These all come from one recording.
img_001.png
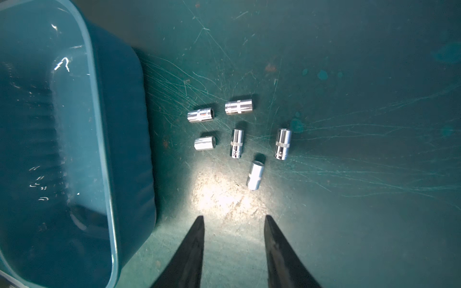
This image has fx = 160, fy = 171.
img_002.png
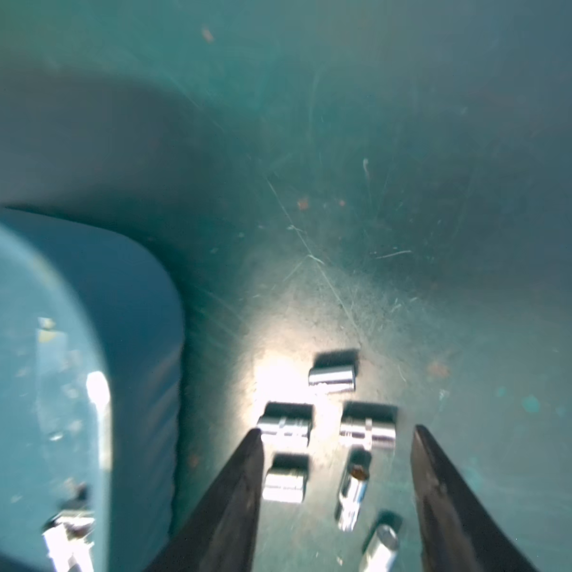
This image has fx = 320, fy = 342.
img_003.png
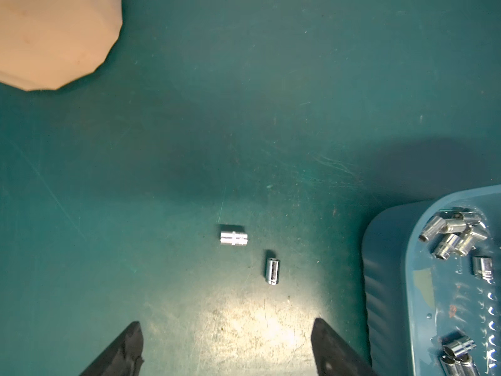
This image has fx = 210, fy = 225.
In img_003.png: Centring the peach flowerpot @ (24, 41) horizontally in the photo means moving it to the right.
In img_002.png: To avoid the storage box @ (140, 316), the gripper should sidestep right.
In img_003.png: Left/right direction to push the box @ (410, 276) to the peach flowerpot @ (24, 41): left.
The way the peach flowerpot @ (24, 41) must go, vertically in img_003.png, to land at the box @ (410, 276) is down.
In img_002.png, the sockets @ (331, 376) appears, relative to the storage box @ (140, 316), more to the right.
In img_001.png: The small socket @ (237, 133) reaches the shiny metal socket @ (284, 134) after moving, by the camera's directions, 4 cm right, 0 cm down and 1 cm back.
